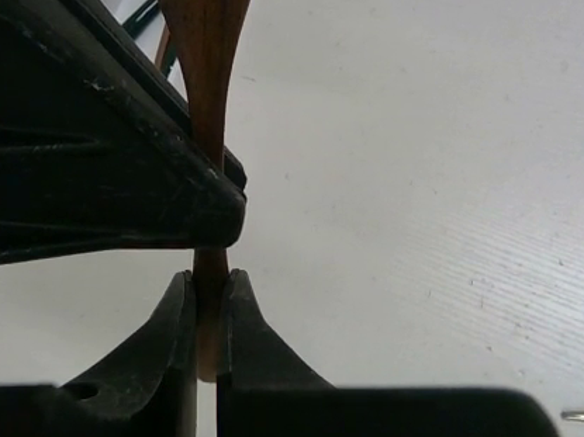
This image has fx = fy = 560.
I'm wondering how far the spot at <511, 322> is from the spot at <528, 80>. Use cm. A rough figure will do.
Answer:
Approximately 15 cm.
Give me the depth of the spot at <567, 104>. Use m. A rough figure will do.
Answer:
Estimated at 0.35 m.
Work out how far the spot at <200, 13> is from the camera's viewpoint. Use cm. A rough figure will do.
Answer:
Around 10 cm.
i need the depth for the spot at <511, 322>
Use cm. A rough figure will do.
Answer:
Approximately 33 cm.
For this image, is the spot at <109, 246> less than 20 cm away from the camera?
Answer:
Yes
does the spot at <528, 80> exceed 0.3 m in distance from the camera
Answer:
Yes
